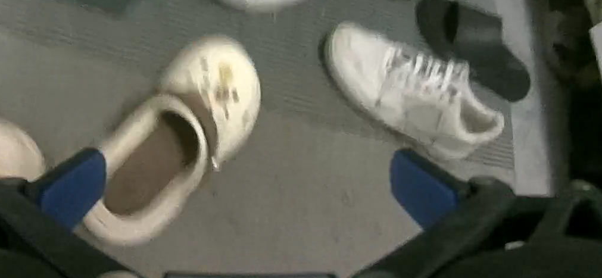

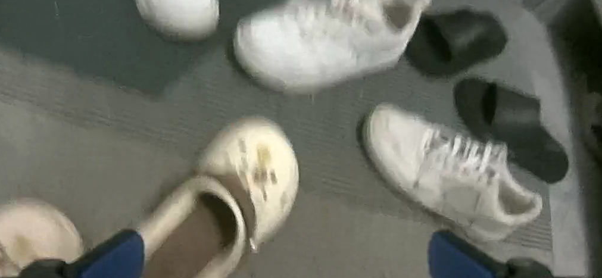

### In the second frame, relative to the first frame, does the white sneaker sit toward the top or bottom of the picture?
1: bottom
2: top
1

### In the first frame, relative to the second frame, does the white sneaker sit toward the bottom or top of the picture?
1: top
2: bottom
1

